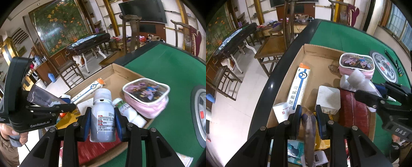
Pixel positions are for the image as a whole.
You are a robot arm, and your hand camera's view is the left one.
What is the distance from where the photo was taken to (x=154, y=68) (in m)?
0.24

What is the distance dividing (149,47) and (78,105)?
51.6cm

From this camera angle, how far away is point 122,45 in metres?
1.38

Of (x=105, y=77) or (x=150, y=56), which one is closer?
(x=105, y=77)

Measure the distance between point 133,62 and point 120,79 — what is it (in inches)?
5.02

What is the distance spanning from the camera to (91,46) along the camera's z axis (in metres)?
1.39

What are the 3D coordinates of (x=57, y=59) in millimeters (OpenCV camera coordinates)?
(-1522, -1002, 2285)

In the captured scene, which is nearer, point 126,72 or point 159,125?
point 159,125

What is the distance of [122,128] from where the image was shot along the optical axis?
74 millimetres

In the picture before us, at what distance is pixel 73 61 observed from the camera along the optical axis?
1487mm

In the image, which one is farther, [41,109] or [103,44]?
[103,44]

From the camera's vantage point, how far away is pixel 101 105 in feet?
0.34

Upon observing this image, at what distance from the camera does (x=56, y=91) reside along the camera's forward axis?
6.006 ft

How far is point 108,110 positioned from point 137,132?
1.85 inches

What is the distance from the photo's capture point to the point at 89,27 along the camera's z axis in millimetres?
2447

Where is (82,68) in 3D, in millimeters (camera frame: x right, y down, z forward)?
(-551, -564, 2158)

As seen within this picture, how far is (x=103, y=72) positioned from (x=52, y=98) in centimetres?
18.0
